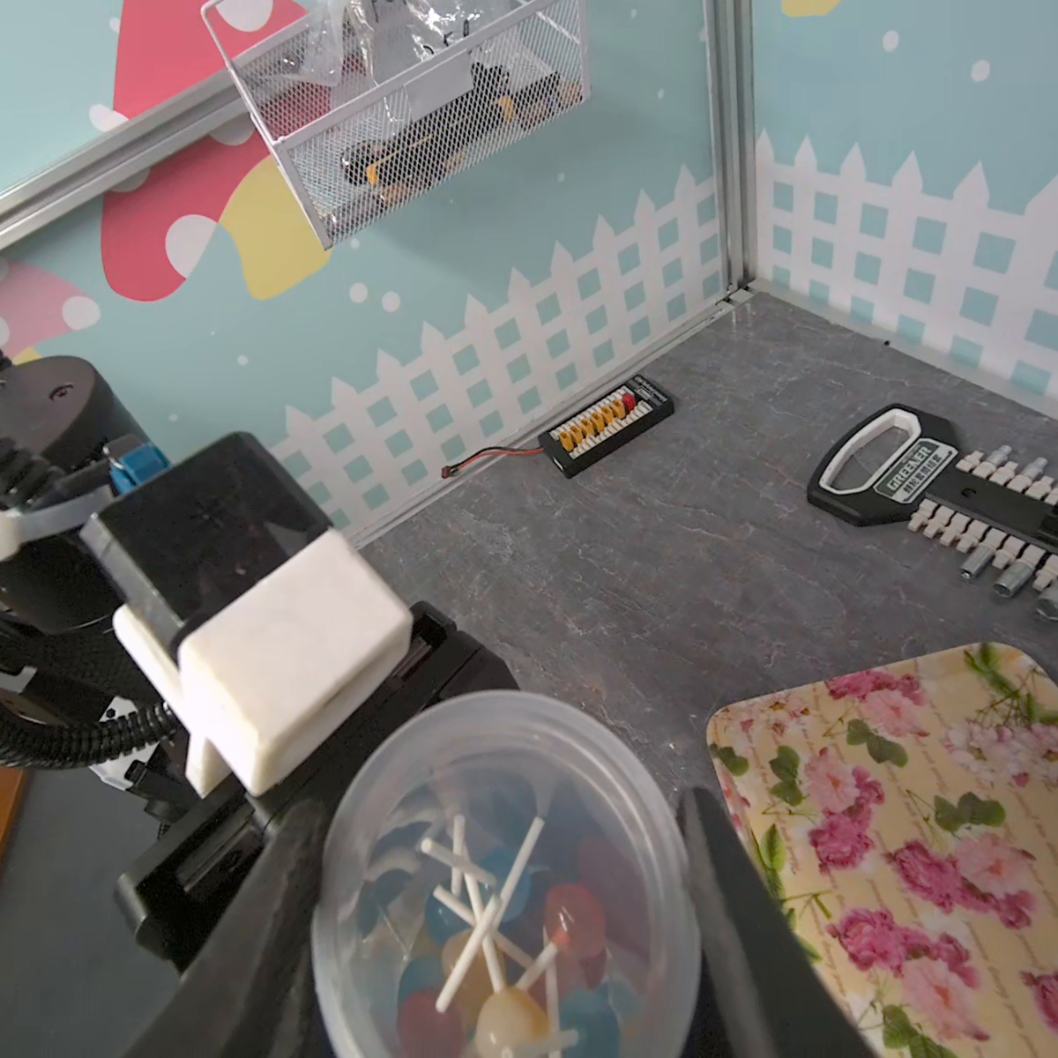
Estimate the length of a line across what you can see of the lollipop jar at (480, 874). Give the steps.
Real size ≈ 5.1 cm
Edge pixels: (324, 874), (685, 874)
Size in the image = 685 - 324 = 361 px
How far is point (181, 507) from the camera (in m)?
0.10
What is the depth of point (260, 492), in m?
0.10
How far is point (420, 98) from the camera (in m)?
0.43
